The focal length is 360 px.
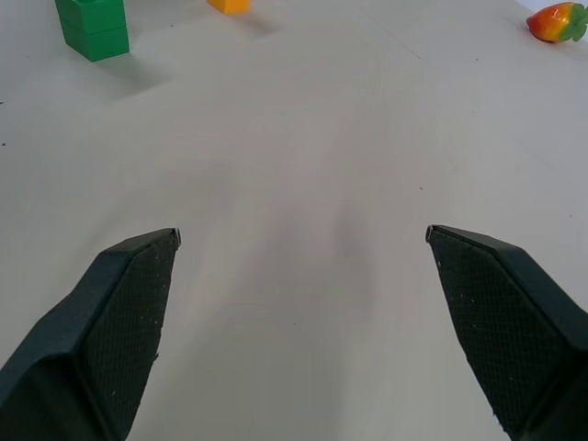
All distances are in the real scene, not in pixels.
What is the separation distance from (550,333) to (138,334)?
76 mm

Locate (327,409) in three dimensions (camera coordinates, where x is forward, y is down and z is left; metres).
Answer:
(0.139, 0.074, -0.015)

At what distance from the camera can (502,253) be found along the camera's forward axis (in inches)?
2.91

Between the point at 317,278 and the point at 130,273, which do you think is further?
the point at 317,278

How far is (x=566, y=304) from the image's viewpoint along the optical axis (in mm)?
62

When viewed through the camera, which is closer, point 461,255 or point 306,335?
point 461,255

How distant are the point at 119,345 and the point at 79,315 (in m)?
0.01

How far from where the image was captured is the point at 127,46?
25.2 centimetres

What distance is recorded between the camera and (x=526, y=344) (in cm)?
6.4

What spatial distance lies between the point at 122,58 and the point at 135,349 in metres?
0.26

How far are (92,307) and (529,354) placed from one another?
0.250 feet

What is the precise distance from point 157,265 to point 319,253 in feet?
0.37

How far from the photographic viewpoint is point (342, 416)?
13.8 cm

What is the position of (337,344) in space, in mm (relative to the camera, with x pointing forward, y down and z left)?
(156, 55, -21)

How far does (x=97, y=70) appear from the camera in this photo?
255mm

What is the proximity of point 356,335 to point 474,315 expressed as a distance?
0.284 feet

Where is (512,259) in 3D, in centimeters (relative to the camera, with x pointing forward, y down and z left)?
(7.2, 0.8, -4.5)

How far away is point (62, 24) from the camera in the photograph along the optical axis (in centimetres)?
23.9

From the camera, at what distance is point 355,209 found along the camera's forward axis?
8.43 inches

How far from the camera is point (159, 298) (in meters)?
0.09

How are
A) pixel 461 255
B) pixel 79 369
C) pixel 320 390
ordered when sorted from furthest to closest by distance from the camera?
1. pixel 320 390
2. pixel 461 255
3. pixel 79 369

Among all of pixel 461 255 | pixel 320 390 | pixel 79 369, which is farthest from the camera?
pixel 320 390

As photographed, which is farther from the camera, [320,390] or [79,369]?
[320,390]
